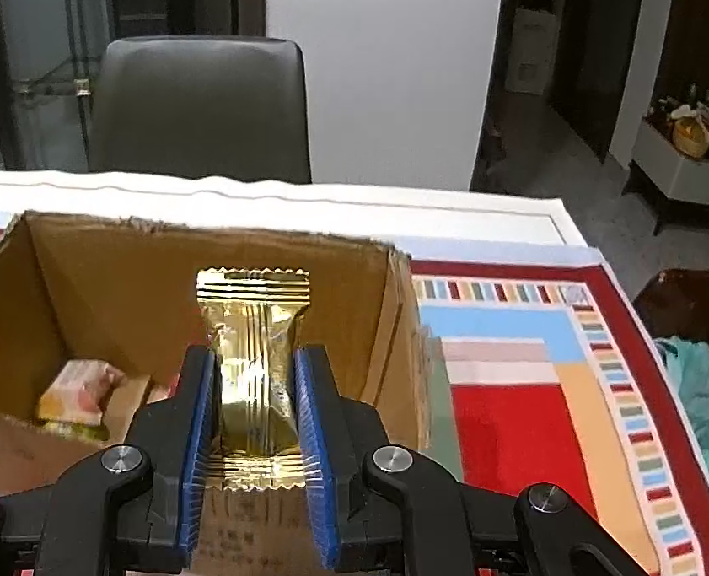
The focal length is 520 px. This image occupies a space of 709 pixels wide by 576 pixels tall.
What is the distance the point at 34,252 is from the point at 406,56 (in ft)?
3.73

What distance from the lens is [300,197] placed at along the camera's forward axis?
597 millimetres

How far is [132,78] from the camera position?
778 mm

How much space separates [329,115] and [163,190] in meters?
0.82

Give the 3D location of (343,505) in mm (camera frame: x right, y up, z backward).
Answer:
(-1, -33, -73)

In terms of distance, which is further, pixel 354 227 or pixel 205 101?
pixel 205 101

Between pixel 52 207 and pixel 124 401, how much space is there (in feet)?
1.06

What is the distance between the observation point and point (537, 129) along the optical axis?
2.81 m

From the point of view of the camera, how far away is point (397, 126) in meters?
1.33

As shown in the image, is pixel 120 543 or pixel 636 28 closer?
pixel 120 543

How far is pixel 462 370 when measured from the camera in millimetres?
419

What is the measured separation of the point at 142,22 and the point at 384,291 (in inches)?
51.95

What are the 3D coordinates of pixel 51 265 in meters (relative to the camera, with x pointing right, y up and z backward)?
(-0.191, 0.010, -0.290)

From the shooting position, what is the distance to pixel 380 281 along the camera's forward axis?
0.973ft

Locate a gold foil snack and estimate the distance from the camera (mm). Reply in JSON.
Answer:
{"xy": [253, 365], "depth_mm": 119}

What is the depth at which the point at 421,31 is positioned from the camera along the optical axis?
1.17m

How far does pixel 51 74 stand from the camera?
51.15 inches

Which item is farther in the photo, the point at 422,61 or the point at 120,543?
the point at 422,61
